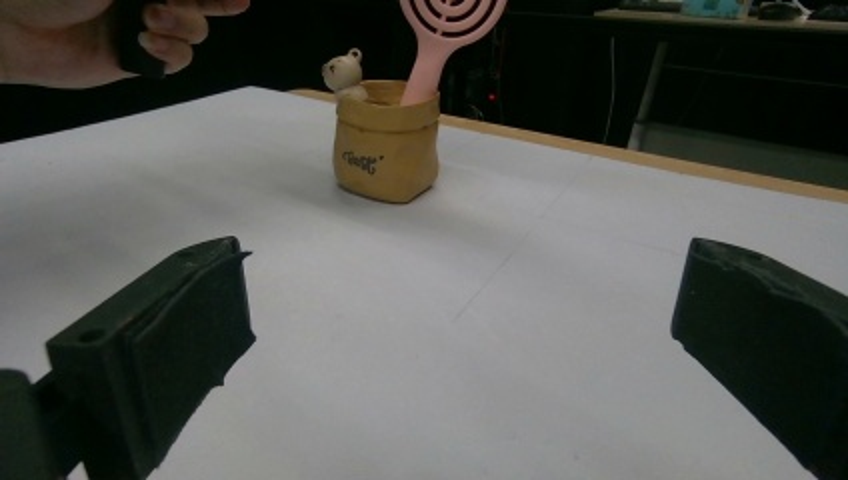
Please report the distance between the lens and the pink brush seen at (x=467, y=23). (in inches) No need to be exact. It's about 11 in away.
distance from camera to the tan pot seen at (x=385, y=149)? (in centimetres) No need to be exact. Maybe 31 cm.
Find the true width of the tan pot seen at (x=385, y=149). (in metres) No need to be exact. About 0.08 m, judging by the image.
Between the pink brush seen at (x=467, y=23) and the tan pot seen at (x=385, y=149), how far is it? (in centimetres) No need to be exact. About 10 cm.
